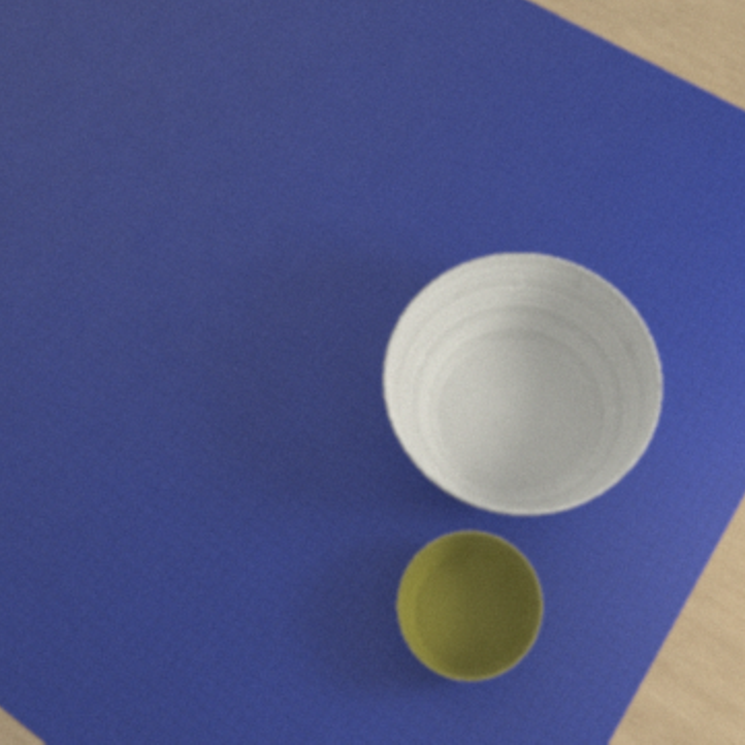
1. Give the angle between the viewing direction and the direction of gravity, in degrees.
22
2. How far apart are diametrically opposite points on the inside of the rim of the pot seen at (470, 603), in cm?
12.3
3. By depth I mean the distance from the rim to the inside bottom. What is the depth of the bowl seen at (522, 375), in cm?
10.4
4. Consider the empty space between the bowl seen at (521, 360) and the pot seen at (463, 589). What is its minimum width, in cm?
2.3
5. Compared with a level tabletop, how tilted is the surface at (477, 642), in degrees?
0
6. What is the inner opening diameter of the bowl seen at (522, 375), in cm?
24.8
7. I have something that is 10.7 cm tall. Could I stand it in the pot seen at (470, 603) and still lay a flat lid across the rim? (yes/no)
No
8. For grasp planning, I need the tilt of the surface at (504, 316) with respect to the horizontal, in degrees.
59
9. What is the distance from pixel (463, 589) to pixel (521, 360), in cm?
23.8
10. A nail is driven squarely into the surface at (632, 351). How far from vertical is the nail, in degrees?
71
